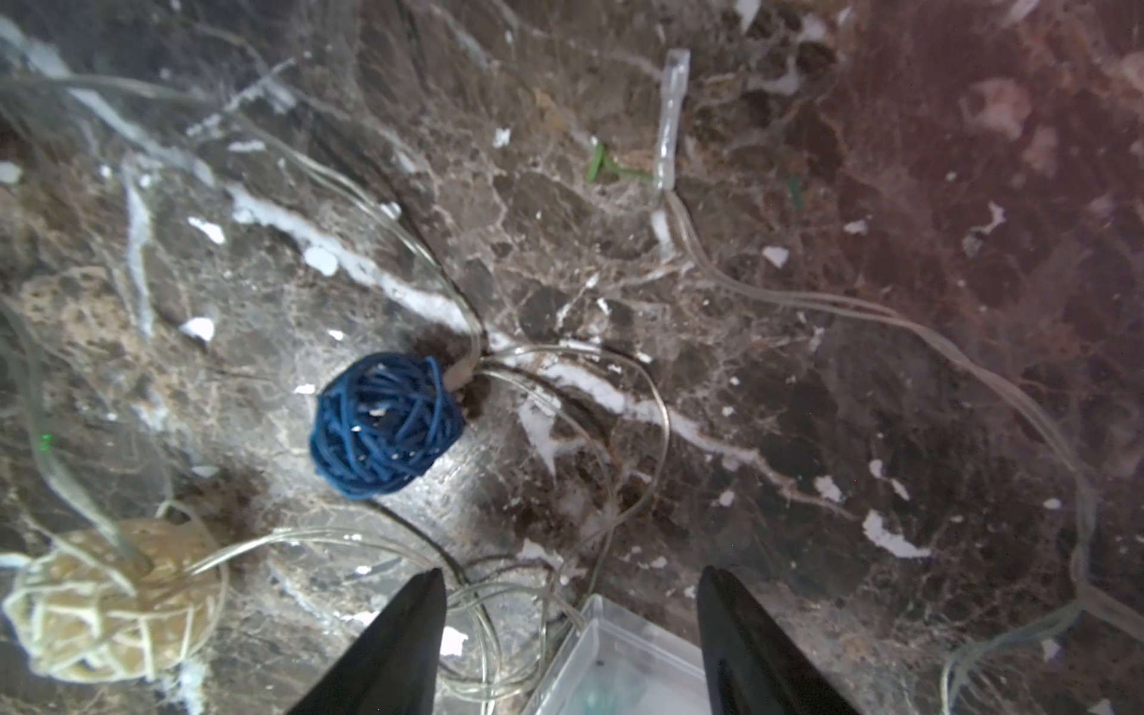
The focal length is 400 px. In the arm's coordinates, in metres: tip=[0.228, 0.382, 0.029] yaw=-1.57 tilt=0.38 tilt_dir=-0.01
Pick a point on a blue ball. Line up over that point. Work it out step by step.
Blue ball: pixel (383, 423)
Spot straight below the gripper: (569, 561)
Error right in the image ≈ -0.038 m
Error up in the image ≈ 0.040 m
Image right, in the arm's axes = (cos(yaw), sin(yaw)) = (cos(-1.57), sin(-1.57)) = (0.001, -1.000)
Image up, in the arm's axes = (-sin(yaw), cos(yaw)) = (1.000, 0.001)
Move = error right × image right + error up × image up = -0.038 × (0.001, -1.000) + 0.040 × (1.000, 0.001) = (0.040, 0.038) m
Goal = tip + move = (0.228, 0.382) + (0.040, 0.038) = (0.268, 0.420) m
Length of the move = √(0.040² + 0.038²) = 0.055 m
Already lined up (within 0.02 m)? 0.055 ≥ 0.02, so no
